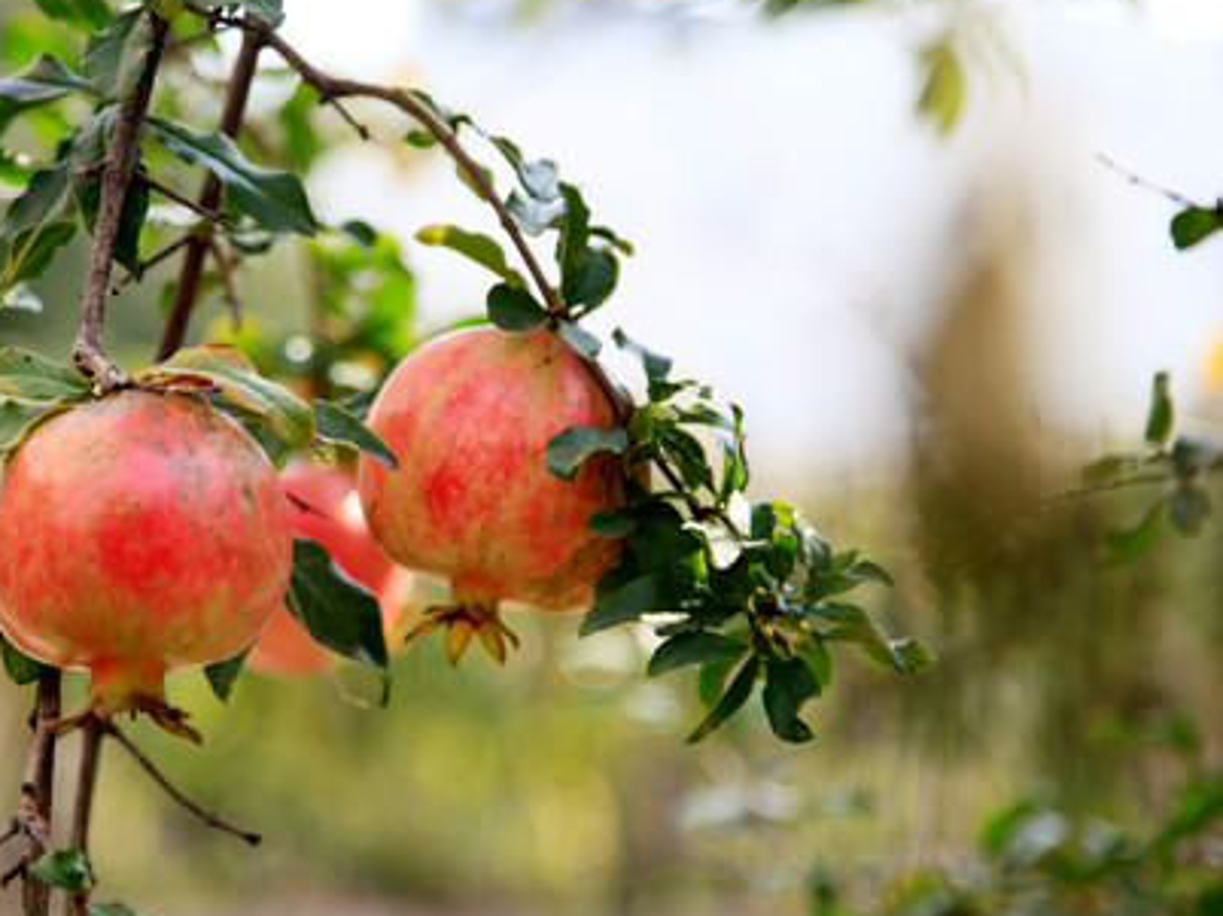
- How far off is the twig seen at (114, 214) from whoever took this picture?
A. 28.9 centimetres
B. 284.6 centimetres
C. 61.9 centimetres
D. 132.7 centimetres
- C.
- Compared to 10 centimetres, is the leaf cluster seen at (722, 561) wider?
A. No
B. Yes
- A.
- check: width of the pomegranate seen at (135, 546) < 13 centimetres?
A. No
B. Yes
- B.
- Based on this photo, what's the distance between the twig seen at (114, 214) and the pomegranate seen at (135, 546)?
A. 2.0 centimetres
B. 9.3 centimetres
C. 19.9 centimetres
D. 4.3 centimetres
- B.
